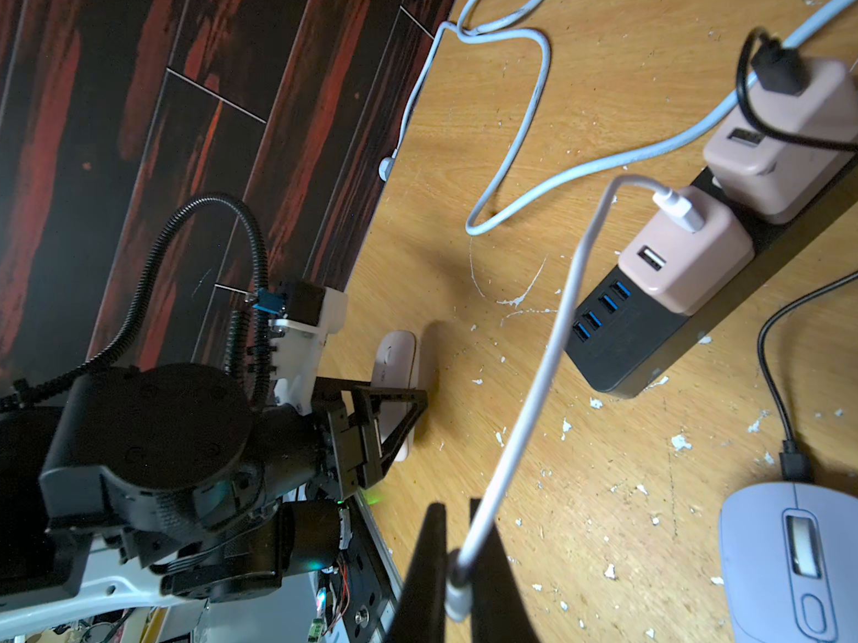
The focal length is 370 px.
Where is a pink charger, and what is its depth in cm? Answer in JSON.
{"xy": [683, 254], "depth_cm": 14.8}
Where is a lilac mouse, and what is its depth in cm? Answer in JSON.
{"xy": [825, 572], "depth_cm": 13.2}
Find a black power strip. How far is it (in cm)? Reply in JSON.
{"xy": [644, 339], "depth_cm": 19.2}
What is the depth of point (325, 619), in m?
0.369
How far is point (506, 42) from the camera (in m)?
0.389
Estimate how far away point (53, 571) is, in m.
0.171
